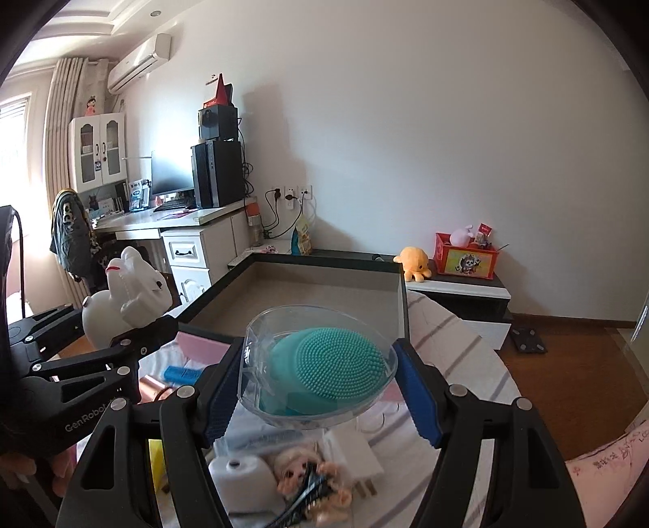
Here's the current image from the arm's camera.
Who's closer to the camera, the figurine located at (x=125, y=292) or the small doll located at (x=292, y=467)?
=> figurine
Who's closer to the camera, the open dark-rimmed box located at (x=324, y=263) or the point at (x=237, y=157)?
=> open dark-rimmed box located at (x=324, y=263)
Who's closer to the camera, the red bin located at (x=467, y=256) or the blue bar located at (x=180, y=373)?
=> blue bar
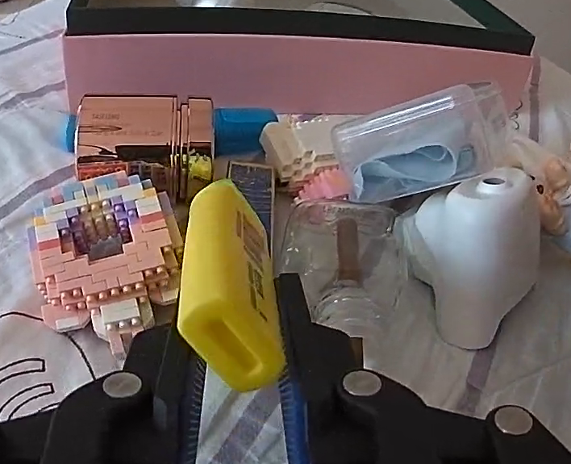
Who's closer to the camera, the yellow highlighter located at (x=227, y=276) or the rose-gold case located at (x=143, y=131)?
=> yellow highlighter
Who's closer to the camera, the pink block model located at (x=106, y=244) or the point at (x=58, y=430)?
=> point at (x=58, y=430)
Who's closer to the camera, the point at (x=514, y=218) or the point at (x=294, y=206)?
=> point at (x=514, y=218)
